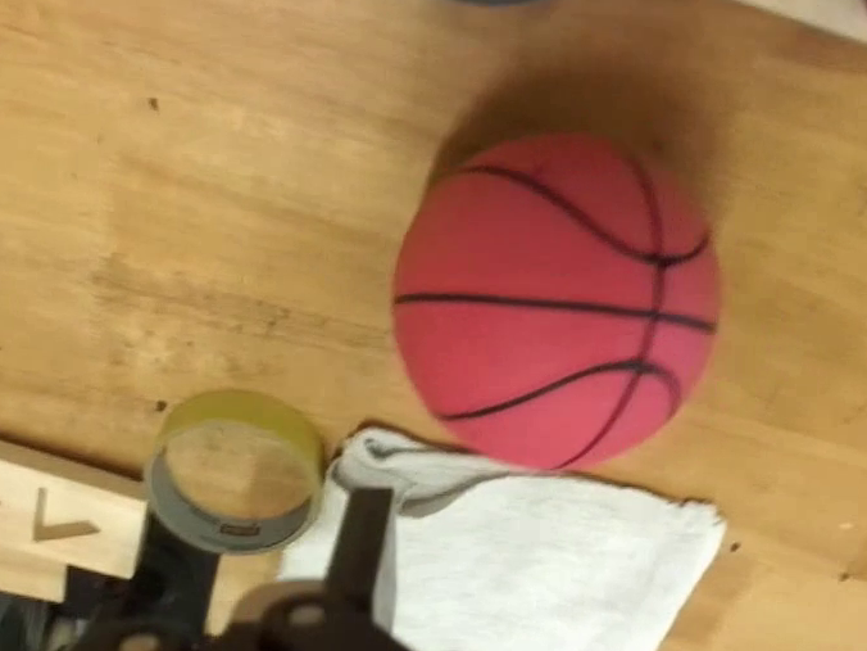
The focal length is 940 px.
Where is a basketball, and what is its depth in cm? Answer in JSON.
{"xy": [555, 275], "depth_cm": 28.2}
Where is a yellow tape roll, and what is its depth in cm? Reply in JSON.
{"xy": [219, 420], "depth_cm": 42.4}
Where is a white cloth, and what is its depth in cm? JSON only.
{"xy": [550, 561], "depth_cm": 48.7}
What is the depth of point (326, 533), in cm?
45.9
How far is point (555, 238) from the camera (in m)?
0.284
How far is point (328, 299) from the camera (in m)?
0.413
